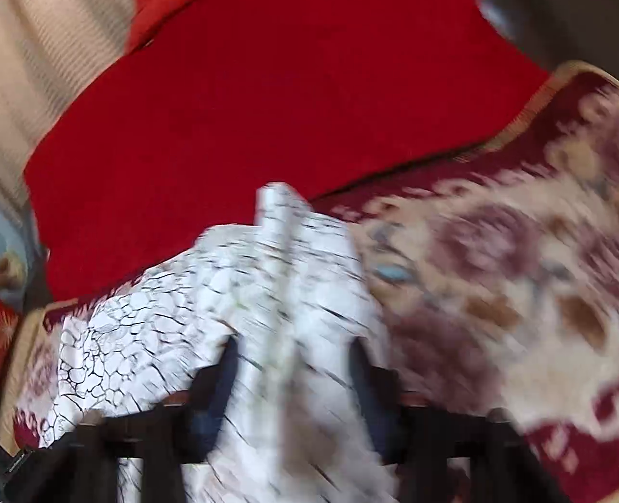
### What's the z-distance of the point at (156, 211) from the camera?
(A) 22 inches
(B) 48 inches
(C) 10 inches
(A) 22 inches

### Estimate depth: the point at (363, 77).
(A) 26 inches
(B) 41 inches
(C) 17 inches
(C) 17 inches

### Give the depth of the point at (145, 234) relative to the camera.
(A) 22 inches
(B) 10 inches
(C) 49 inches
(A) 22 inches

